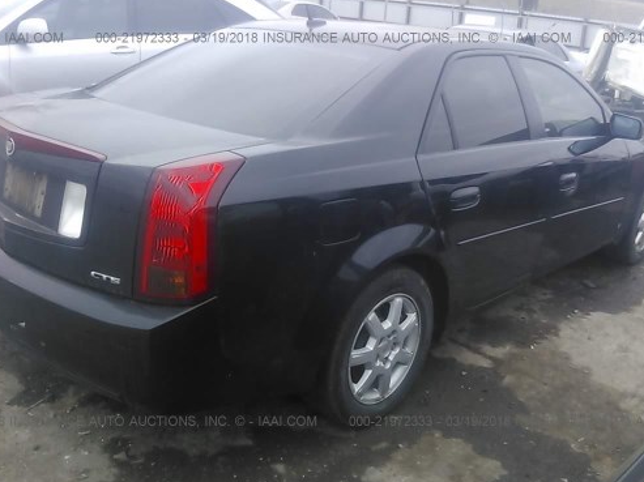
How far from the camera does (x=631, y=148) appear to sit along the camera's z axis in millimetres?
4567

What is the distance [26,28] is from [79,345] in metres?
4.26

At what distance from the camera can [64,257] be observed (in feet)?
7.77

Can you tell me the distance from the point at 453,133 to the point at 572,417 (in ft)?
4.76

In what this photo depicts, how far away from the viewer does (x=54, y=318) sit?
7.74 ft

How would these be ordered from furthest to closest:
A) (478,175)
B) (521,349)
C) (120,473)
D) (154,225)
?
(521,349) → (478,175) → (120,473) → (154,225)

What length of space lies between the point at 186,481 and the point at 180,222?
1.06 m

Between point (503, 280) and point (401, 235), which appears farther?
point (503, 280)

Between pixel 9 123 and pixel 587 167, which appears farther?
pixel 587 167

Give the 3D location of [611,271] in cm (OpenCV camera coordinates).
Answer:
(220, 23, 509)

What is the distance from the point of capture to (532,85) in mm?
3685

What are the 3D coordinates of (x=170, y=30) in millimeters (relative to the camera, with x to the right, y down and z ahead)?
(-1467, -2036, 6716)

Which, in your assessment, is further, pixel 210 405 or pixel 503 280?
pixel 503 280

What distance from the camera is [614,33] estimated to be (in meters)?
8.75

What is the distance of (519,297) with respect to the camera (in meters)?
4.48

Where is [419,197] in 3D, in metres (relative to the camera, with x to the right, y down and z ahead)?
(0.40, -0.18, 2.80)

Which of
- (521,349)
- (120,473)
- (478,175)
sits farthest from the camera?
(521,349)

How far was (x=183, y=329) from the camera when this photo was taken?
219 cm

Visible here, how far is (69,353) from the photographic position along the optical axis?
239 centimetres

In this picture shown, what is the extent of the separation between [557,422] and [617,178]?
1.95m

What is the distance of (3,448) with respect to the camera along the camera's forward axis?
269cm

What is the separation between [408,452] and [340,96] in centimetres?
151

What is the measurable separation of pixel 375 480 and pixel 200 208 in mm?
1291
